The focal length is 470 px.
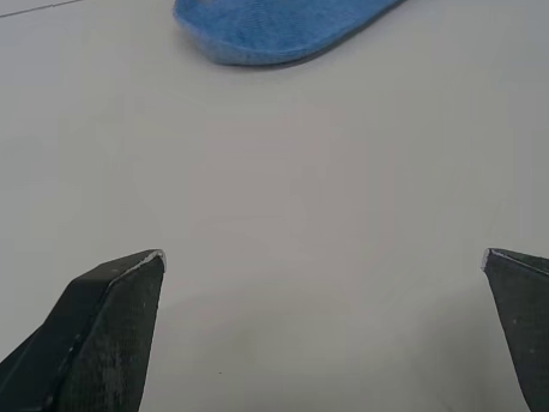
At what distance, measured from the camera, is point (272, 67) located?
0.212 meters

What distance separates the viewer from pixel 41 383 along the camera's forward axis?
2.25 inches

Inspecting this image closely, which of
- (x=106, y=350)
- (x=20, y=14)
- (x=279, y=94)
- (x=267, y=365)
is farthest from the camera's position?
(x=20, y=14)

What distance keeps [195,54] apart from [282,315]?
14.7 centimetres

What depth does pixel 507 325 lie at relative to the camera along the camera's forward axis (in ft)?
0.297

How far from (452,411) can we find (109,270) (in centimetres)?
8.0

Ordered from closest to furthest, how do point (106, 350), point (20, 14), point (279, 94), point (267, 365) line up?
point (106, 350) < point (267, 365) < point (279, 94) < point (20, 14)

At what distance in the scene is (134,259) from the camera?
9.1 cm

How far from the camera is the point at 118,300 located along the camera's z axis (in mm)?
74

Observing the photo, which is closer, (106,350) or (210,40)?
(106,350)

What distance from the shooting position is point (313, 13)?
22.7 cm

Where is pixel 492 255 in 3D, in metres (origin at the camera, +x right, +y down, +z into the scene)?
(0.044, 0.010, 0.096)

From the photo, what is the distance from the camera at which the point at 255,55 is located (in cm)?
20.7

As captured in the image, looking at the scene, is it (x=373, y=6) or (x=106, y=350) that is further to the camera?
(x=373, y=6)

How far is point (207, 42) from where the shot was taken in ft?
0.691

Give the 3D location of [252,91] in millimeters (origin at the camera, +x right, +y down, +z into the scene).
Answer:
(-10, -48, 201)

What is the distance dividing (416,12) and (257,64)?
0.085 m

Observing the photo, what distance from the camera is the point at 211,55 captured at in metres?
0.215

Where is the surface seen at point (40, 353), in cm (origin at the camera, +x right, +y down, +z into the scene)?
(-3.0, 1.9, 6.1)

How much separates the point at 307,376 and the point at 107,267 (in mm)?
55
